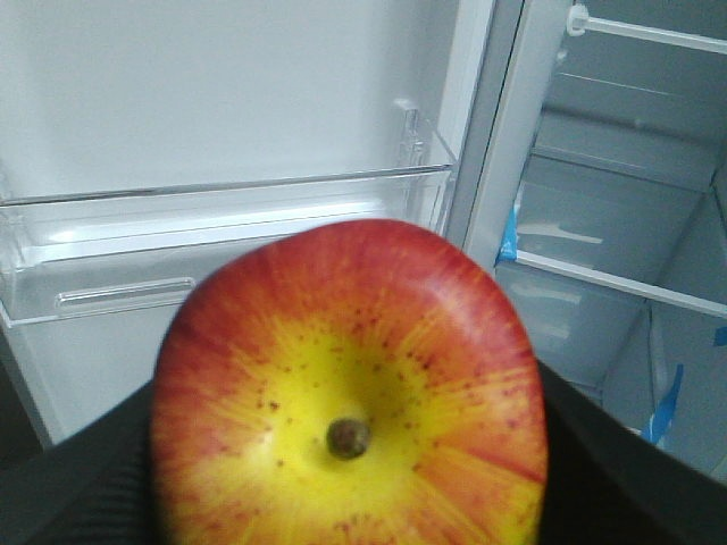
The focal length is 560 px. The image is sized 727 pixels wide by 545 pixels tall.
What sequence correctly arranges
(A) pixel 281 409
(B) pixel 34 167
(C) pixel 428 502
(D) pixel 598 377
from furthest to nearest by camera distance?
(D) pixel 598 377
(B) pixel 34 167
(A) pixel 281 409
(C) pixel 428 502

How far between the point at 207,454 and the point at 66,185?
0.336 meters

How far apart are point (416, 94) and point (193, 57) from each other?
0.153 metres

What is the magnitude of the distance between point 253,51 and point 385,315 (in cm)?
30.2

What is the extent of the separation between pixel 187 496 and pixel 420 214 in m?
0.378

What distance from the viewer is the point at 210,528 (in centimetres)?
6.0

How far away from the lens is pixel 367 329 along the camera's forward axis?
0.089 meters

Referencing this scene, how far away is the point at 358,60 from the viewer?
373mm

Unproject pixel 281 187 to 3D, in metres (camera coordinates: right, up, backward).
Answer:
(-0.054, 0.050, -0.395)

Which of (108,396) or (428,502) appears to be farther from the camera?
(108,396)

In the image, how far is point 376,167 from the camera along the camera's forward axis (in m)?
0.432

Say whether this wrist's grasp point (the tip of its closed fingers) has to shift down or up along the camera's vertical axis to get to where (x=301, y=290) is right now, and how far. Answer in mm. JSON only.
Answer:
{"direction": "up", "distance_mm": 25}

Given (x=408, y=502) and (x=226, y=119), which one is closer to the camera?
(x=408, y=502)

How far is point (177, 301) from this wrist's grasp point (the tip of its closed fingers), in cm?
28.8

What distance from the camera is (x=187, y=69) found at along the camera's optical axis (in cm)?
34.5

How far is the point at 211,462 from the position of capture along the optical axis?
0.086 m

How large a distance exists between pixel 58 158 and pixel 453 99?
0.259 meters

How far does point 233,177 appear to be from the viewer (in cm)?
39.9

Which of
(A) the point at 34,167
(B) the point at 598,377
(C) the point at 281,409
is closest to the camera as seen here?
(C) the point at 281,409

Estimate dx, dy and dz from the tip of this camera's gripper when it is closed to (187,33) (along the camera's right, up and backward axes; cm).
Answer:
(-9.9, 16.3, -21.2)

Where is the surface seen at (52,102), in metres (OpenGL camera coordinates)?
(-0.179, 0.092, -0.335)

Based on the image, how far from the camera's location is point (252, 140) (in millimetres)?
387

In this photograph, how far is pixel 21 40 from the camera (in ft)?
1.017

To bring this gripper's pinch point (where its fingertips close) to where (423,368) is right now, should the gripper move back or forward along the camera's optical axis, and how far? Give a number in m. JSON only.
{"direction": "back", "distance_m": 0.029}

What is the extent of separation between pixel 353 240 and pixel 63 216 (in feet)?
1.092

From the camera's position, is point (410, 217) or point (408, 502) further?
point (410, 217)

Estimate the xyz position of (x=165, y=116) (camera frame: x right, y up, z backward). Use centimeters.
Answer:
(-12.2, 9.1, -35.9)
